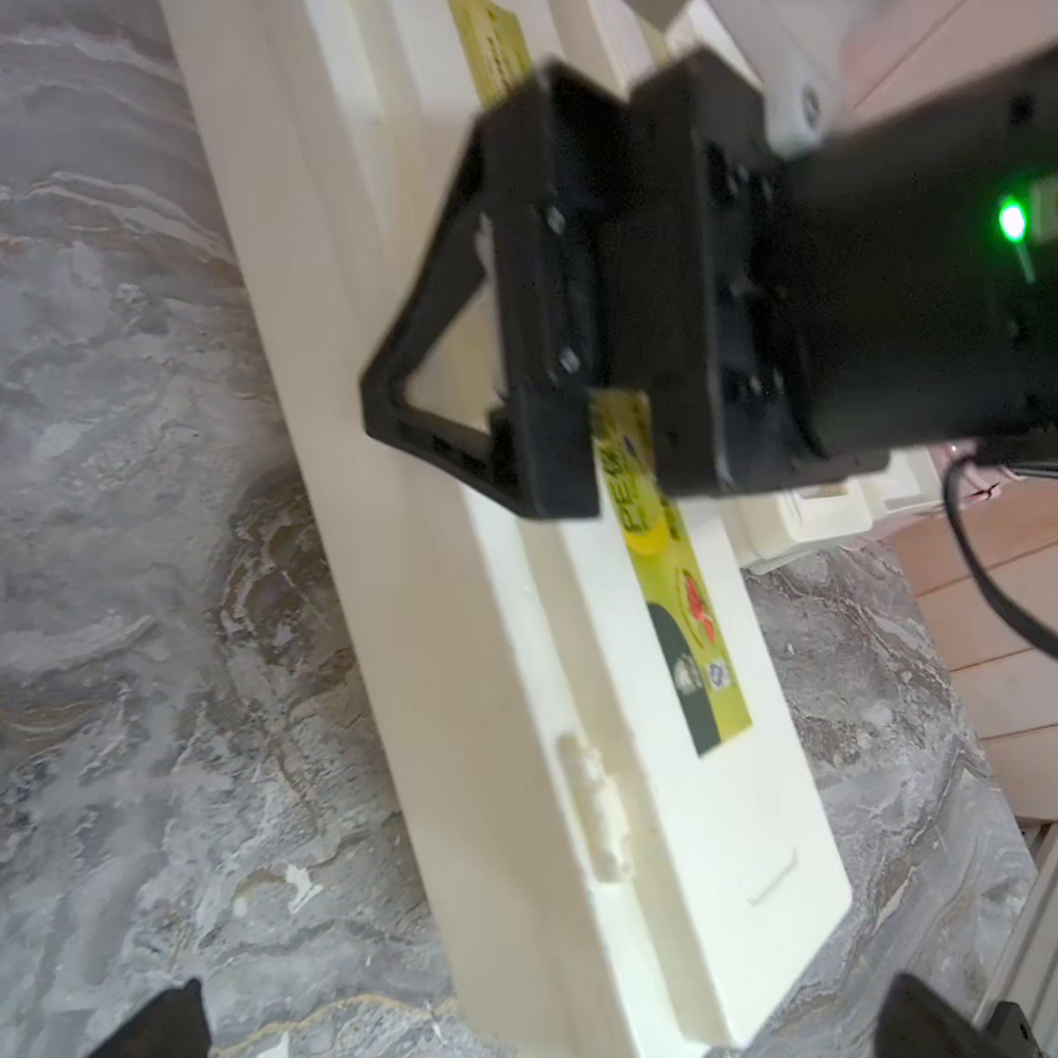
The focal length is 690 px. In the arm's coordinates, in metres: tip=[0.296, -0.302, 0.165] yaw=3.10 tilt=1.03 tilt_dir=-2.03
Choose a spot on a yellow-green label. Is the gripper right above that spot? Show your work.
Yellow-green label: at (701, 668)
Where the gripper would land: (257, 983)
Gap right in the image ≈ 0.065 m
Gap up in the image ≈ 0.069 m
Image right, in the arm's axes = (cos(yaw), sin(yaw)) = (cos(3.10), sin(3.10)) = (-0.999, 0.042)
Image up, in the arm's axes = (-sin(yaw), cos(yaw)) = (-0.042, -0.999)
Move = gap right × image right + gap up × image up = 0.065 × (-0.999, 0.042) + 0.069 × (-0.042, -0.999) = (-0.068, -0.066) m
New position = tip + move = (0.296, -0.302) + (-0.068, -0.066) = (0.228, -0.368) m
Distance to move = √((-0.068)² + (-0.066)²) = 0.095 m
Lined up (within 0.02 m)? 0.095 ≥ 0.02, so no
